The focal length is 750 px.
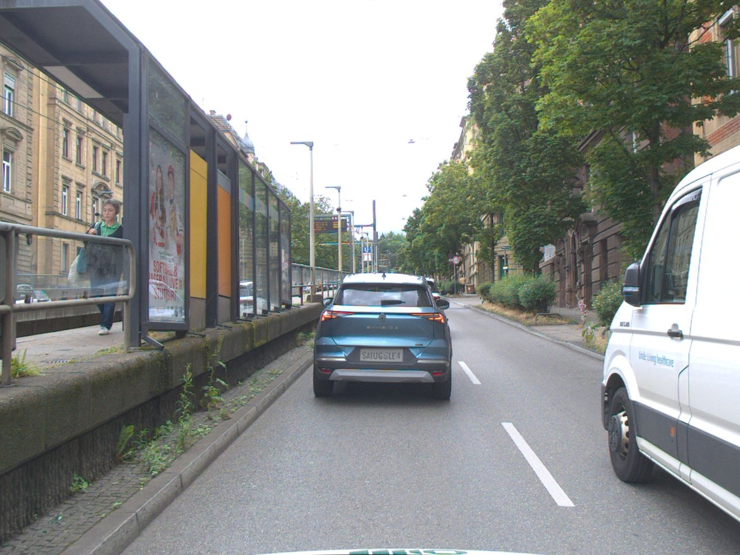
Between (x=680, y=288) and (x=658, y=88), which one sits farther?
(x=658, y=88)

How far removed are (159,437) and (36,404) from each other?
7.60 ft

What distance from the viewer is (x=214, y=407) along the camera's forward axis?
302 inches

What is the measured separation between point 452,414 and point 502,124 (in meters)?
18.2

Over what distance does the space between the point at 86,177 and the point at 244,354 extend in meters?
44.7

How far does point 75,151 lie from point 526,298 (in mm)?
34918

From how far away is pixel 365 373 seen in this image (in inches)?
335

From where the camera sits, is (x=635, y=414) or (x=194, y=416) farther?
(x=194, y=416)

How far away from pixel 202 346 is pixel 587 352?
34.2ft

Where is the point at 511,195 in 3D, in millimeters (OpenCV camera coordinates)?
(4977, -2730, 26214)

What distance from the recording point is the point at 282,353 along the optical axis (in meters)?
12.9

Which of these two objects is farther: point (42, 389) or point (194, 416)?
point (194, 416)

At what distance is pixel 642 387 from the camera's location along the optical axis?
552cm

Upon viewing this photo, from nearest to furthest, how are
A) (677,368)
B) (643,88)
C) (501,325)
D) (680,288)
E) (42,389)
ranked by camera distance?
(42,389)
(677,368)
(680,288)
(643,88)
(501,325)

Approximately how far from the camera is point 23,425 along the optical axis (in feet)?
12.6

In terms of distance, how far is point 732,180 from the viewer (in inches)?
172

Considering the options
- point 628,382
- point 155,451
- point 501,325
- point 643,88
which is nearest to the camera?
point 155,451

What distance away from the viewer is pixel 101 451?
16.4 feet

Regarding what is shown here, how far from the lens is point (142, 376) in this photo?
5671mm

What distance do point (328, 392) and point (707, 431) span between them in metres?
5.36

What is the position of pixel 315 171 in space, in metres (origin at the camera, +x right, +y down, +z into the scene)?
(-1.48, -2.73, 20.12)

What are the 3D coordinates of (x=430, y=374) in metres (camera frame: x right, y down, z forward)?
(0.69, 1.06, 8.57)

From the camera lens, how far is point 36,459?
404 centimetres
